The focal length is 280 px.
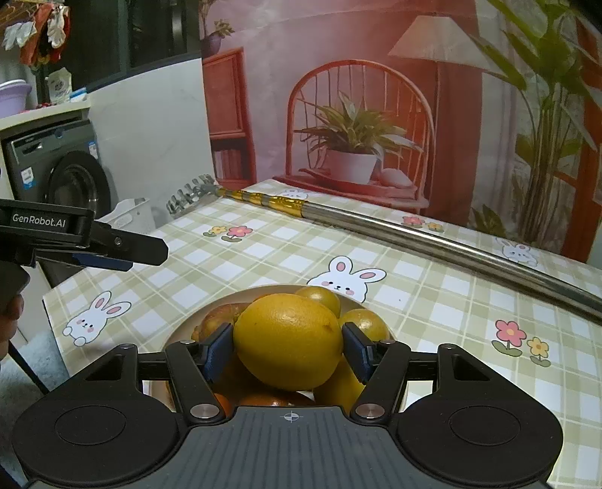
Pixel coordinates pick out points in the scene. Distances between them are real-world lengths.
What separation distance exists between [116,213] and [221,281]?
1114 millimetres

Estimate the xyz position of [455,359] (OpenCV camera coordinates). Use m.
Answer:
(0.053, 0.031, 0.074)

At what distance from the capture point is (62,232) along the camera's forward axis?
0.352 feet

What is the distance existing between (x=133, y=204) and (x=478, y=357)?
143.4 centimetres

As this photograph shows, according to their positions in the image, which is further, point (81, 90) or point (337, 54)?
point (81, 90)

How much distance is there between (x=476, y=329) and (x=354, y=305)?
0.14 meters

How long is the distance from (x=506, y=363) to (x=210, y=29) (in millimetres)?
1101

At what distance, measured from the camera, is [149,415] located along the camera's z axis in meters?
0.05

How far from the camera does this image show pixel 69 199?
1.10 metres

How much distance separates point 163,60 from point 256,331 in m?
1.55

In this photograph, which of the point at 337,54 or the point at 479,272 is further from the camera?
the point at 337,54

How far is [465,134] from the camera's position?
19.90 inches

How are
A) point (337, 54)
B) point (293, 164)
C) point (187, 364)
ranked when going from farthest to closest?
point (293, 164), point (337, 54), point (187, 364)

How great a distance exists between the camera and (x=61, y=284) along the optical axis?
1.148ft

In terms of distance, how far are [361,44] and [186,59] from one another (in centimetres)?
97.2

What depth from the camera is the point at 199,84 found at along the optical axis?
1119mm

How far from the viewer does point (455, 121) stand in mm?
505

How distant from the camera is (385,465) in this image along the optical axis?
0.04m

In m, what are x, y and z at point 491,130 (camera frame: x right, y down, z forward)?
(0.461, -0.298, 0.461)

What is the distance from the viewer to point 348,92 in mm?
606

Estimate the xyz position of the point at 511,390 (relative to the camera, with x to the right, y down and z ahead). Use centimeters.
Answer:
(6.0, 3.4, 5.2)

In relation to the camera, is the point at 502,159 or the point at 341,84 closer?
the point at 502,159

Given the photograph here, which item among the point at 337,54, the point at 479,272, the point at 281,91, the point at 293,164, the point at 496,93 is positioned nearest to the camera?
the point at 479,272
